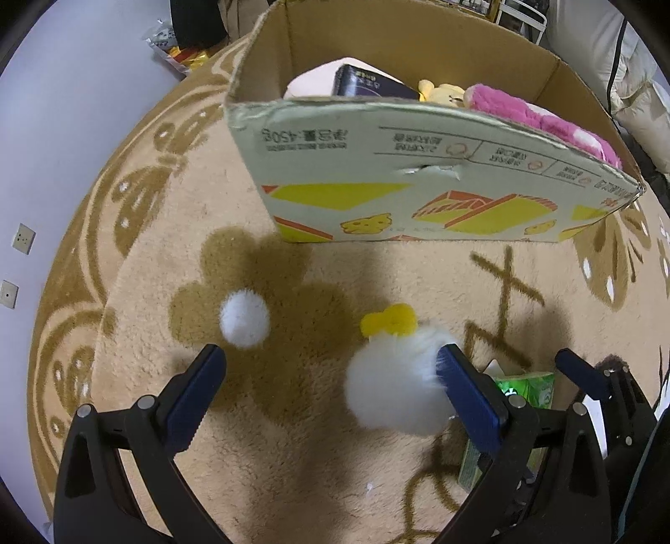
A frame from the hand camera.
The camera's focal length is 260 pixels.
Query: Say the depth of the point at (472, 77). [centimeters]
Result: 14.9
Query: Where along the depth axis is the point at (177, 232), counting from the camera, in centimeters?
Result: 16.2
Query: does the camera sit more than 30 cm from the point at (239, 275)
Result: No.
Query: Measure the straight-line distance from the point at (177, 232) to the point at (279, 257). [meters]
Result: 0.081
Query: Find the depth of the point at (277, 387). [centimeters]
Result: 13.3
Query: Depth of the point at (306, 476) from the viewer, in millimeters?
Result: 115
